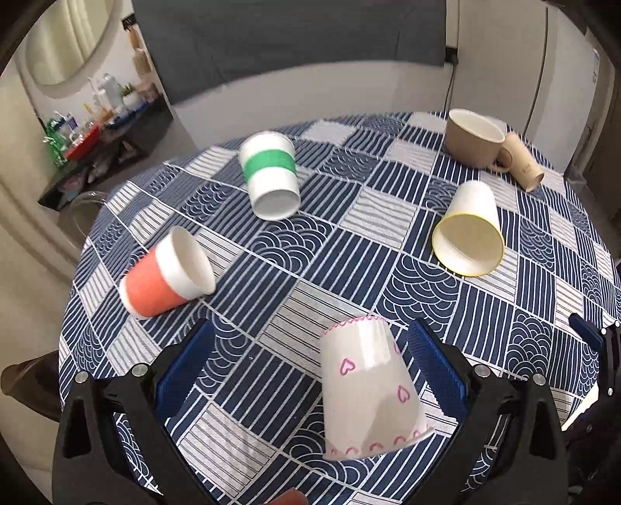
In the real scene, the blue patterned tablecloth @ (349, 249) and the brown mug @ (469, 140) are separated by 243 millimetres, point to point.
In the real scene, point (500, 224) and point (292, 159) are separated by 279 millimetres, point to point.
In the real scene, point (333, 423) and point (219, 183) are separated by 331 millimetres, point to point.
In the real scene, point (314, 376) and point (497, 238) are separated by 197 millimetres, point to point.
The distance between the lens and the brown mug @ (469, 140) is 255 millimetres.
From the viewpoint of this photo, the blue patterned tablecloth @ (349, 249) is 243 millimetres away.
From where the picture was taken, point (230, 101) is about 756 millimetres away.
